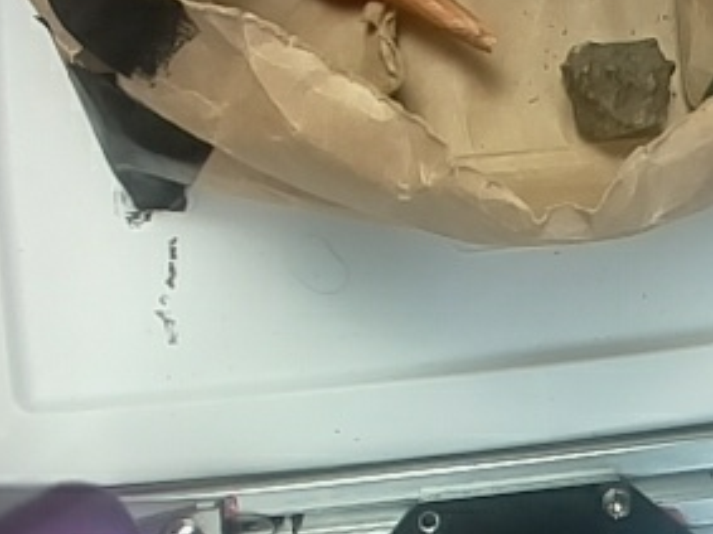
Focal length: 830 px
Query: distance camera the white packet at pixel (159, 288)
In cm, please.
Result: Not in this picture
Query: Does this frame include the rock? Yes or no?
Result: Yes
Query: Do you see a brown paper basin anywhere? Yes or no?
Result: Yes
